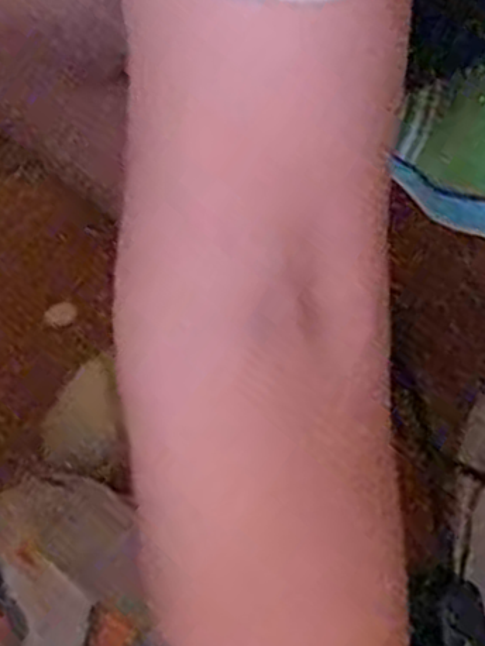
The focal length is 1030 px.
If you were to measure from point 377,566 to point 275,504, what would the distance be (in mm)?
37

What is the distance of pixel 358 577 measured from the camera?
317mm

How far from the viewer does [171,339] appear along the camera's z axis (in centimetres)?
28.4

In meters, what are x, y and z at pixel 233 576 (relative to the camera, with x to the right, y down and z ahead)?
(-0.003, 0.070, 0.306)

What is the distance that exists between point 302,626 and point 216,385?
0.251ft

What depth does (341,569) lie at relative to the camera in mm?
315

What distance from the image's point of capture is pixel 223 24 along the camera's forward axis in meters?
0.261

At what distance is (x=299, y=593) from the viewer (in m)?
0.312

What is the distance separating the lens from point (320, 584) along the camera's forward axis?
0.313 metres

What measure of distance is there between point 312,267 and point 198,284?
0.101 ft

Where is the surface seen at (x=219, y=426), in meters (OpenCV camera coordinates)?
(-0.007, 0.028, 0.293)

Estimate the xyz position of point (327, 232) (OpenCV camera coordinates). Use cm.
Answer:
(2.3, -2.5, 27.7)

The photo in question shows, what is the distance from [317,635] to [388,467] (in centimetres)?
5.1

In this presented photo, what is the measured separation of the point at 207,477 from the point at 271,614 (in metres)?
0.045

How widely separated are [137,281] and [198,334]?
23 millimetres

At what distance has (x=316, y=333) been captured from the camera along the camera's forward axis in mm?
287

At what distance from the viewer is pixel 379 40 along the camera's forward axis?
10.28 inches

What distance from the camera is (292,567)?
310 mm
